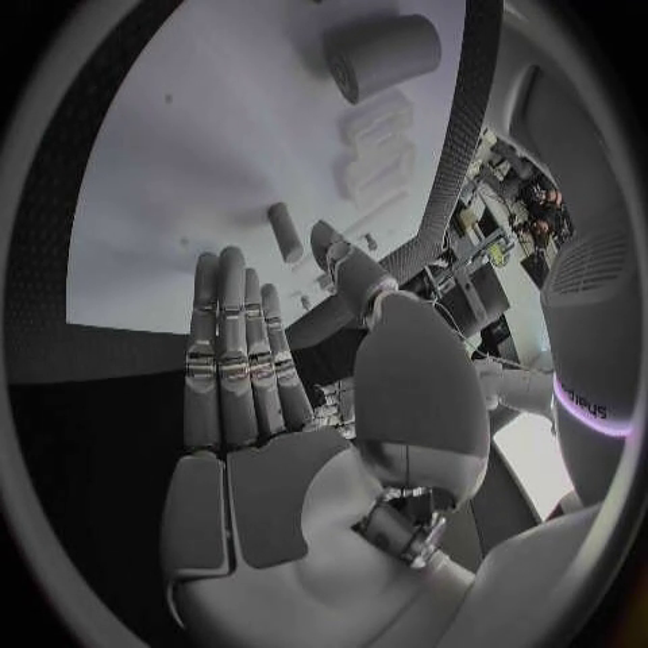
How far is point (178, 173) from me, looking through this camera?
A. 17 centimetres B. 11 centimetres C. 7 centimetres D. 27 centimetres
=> C.
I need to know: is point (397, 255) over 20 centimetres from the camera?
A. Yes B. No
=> A.
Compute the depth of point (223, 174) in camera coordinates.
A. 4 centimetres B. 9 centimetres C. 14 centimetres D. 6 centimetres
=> B.
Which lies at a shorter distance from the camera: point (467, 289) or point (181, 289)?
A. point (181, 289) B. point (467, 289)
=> A.
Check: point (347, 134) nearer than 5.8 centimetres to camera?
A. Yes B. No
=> B.
